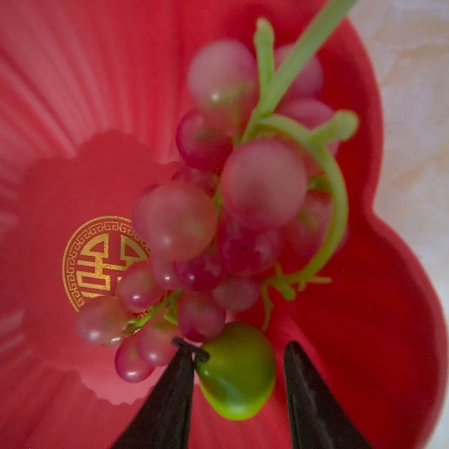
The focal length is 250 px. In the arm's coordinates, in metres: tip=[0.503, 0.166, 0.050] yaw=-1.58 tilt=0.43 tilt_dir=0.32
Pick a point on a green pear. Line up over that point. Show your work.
Green pear: pixel (237, 373)
Spot straight below the gripper: (235, 357)
Error right in the image ≈ 0.002 m
Error up in the image ≈ -0.002 m
Image right, in the arm's axes = (cos(yaw), sin(yaw)) = (cos(-1.58), sin(-1.58)) = (-0.009, -1.000)
Image up, in the arm's axes = (-sin(yaw), cos(yaw)) = (1.000, -0.009)
Move = error right × image right + error up × image up = 0.002 × (-0.009, -1.000) + (-0.002) × (1.000, -0.009) = (-0.002, -0.002) m
Target = tip + move = (0.503, 0.166) + (-0.002, -0.002) = (0.501, 0.164) m
Distance to move = √((-0.002)² + (-0.002)²) = 0.003 m
Lined up already (within 0.02 m)? 0.003 < 0.02, so yes
